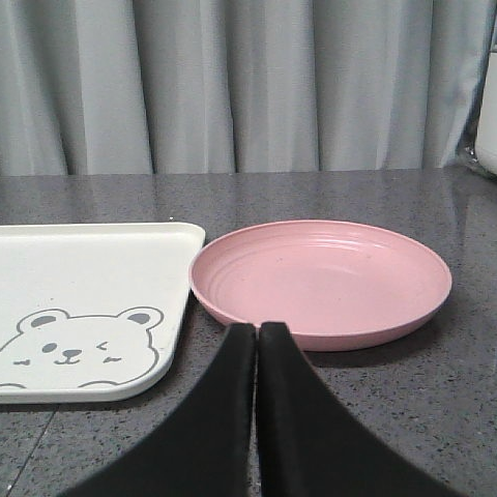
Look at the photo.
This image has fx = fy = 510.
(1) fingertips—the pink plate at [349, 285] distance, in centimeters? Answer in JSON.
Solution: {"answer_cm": 30.1}
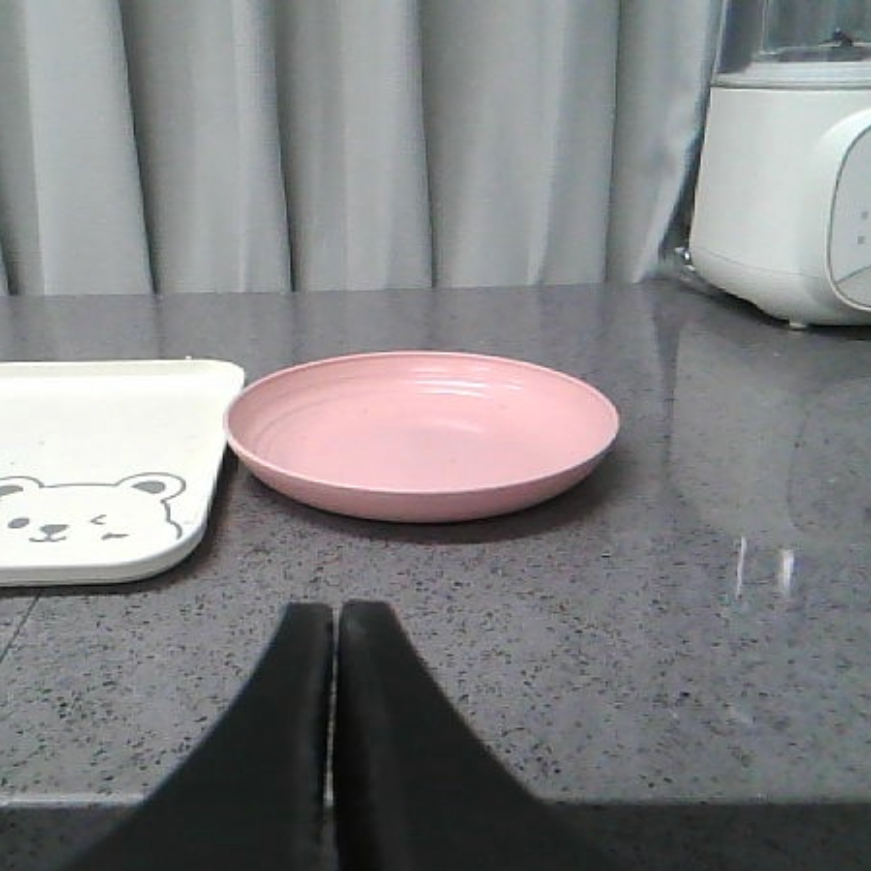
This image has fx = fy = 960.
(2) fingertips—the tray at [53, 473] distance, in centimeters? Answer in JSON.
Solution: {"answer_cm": 38.6}
